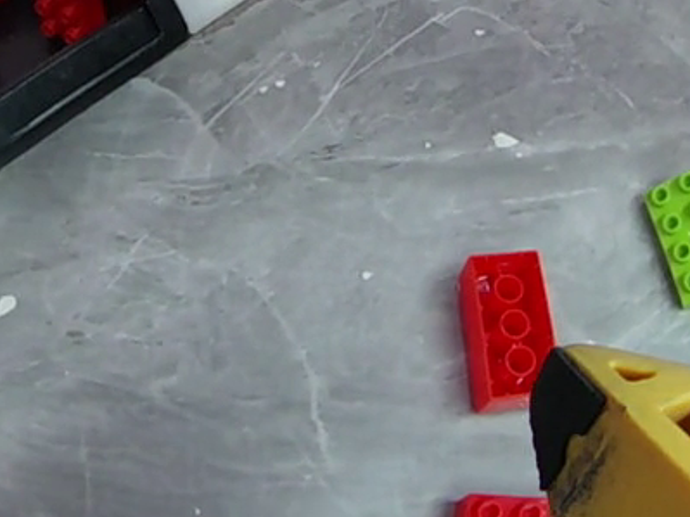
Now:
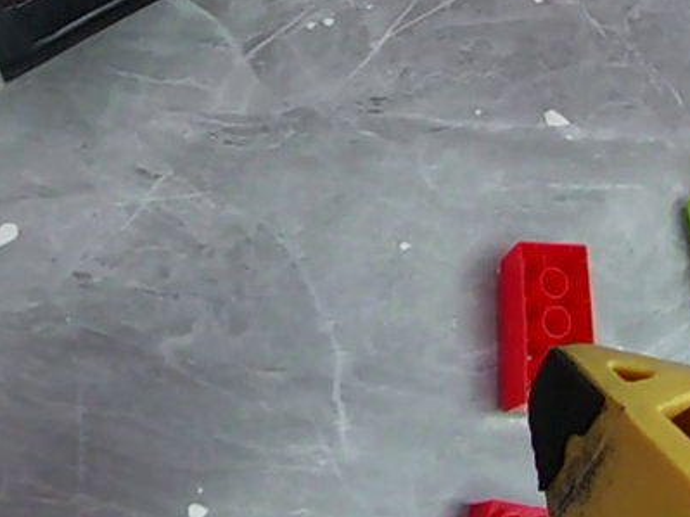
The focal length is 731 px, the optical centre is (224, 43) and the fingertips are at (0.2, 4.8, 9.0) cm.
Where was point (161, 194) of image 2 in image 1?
[139, 255]
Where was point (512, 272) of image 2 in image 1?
[468, 285]
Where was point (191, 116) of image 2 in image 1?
[160, 184]
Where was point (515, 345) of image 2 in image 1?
[477, 351]
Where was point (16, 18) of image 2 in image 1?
out of view
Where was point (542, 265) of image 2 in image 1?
[495, 274]
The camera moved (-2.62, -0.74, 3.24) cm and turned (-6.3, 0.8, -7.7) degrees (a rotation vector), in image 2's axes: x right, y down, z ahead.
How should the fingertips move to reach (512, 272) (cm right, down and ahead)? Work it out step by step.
In image 1: (468, 285)
Lens distortion: too large to triangulate
Depth by eye: about 25.3 cm
Right of the camera: about 11.1 cm
Down from the camera: about 8.8 cm
Offset = (right, down, depth) - fingertips = (11.1, 8.8, 25.3) - (0.2, 4.8, 9.0) = (10.9, 4.0, 16.3) cm
Is that point where the fingertips would close? no
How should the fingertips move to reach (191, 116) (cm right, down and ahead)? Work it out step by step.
In image 1: (160, 184)
Lens distortion: small
Without the rotation = (160, 184) rotated by (6.3, -0.8, 7.7) degrees = (138, 92)
Disparity in x = 138 - 191 = -53 px
Pixels from centre = 138 - 224 = -86 px
Depth = (focal length * move right - pixels from centre * move ahead) / disparity = (731 * (-2.62) - (-86) * 3.24) / (-53) = (-1915.22 - (-278.64)) / (-53) = -1636.58 / (-53) = 30.9 cm
Right of the camera = (x - centre x) * depth / focal length = (191 - 224) * 30.9 / 731 = -1.4 cm
Down from the camera = (y - centre y) * depth / focal length = (116 - 43) * 30.9 / 731 = 3.1 cm
Offset = (right, down, depth) - fingertips = (-1.4, 3.1, 30.9) - (0.2, 4.8, 9.0) = (-1.6, -1.7, 21.9) cm
Is that point where the fingertips would close? no
